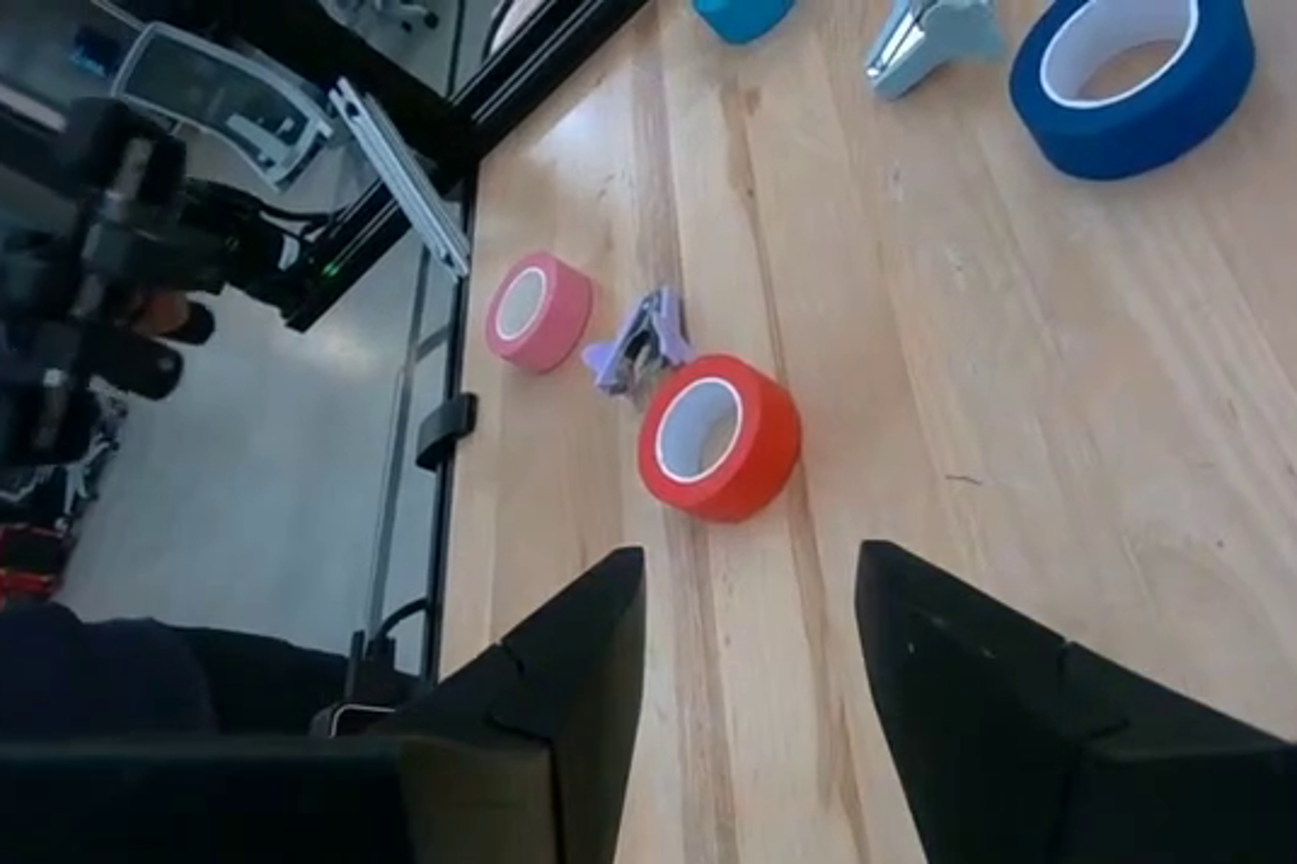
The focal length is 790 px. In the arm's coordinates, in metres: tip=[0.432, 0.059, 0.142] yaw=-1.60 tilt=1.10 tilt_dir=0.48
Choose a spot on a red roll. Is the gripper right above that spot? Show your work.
Red roll: pixel (719, 436)
Going straight down, the gripper lands at: (1098, 721)
Gap right in the picture: about -0.101 m
Gap up in the picture: about 0.114 m
Picture right, in the arm's axes = (cos(yaw), sin(yaw)) = (cos(-1.60), sin(-1.60)) = (-0.029, -1.000)
Picture up, in the arm's axes = (-sin(yaw), cos(yaw)) = (1.000, -0.029)
Move = gap right * picture right + gap up * picture up = -0.101 * (-0.029, -1.000) + 0.114 * (1.000, -0.029) = (0.117, 0.098) m
New position = tip + move = (0.432, 0.059) + (0.117, 0.098) = (0.549, 0.157) m
Length of the move = sqrt(0.117^2 + 0.098^2) = 0.153 m
Lined up (within 0.02 m)? 0.153 >= 0.02, so no
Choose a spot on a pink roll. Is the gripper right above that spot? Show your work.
Pink roll: pixel (538, 308)
Going straight down, the gripper lands at: (1098, 721)
Gap right in the picture: about -0.206 m
Gap up in the picture: about 0.226 m
Picture right, in the arm's axes = (cos(yaw), sin(yaw)) = (cos(-1.60), sin(-1.60)) = (-0.029, -1.000)
Picture up, in the arm's axes = (-sin(yaw), cos(yaw)) = (1.000, -0.029)
Move = gap right * picture right + gap up * picture up = -0.206 * (-0.029, -1.000) + 0.226 * (1.000, -0.029) = (0.232, 0.199) m
New position = tip + move = (0.432, 0.059) + (0.232, 0.199) = (0.664, 0.258) m
Length of the move = sqrt(0.232^2 + 0.199^2) = 0.306 m
Lined up (within 0.02 m)? 0.306 >= 0.02, so no
